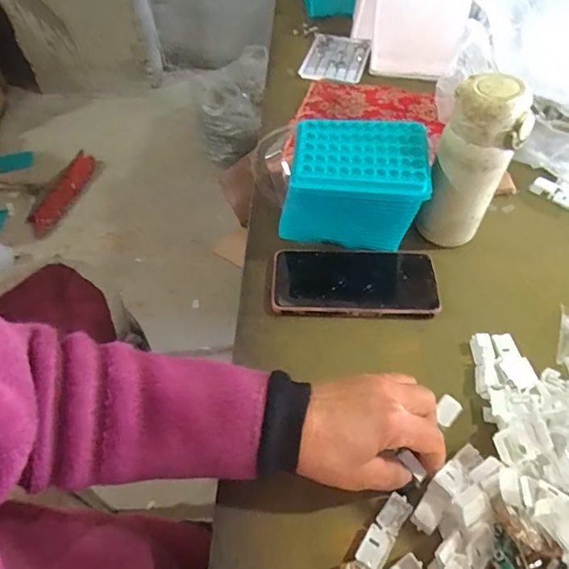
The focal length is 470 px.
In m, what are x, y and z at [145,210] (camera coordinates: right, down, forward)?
(-0.468, -0.248, 1.576)

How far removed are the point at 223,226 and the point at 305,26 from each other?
779 millimetres

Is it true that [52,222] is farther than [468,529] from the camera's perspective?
Yes

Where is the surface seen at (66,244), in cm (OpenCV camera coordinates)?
(-67.5, -12.4, 144.9)

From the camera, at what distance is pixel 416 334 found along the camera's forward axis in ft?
1.493

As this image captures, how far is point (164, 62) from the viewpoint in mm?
1828

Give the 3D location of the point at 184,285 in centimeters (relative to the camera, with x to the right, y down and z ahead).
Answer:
(-28.8, 0.3, 134.4)

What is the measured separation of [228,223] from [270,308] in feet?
3.441

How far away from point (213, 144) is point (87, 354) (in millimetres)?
1362

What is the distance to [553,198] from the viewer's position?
55.9cm

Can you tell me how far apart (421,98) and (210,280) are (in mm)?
814

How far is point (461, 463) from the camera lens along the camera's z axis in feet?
1.217

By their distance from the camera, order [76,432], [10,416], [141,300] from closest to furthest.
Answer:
[10,416]
[76,432]
[141,300]

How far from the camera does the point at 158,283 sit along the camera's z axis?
4.416 feet

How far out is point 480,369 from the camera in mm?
426

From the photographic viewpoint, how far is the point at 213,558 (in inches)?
13.39

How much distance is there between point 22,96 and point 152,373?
202.0cm

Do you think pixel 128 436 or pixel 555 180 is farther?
pixel 555 180

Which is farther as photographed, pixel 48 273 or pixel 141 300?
pixel 141 300

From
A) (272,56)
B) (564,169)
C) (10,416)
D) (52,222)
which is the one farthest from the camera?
(52,222)

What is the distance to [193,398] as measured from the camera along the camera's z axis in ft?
1.048

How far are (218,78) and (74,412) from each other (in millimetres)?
1397

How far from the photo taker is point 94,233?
148.2 centimetres
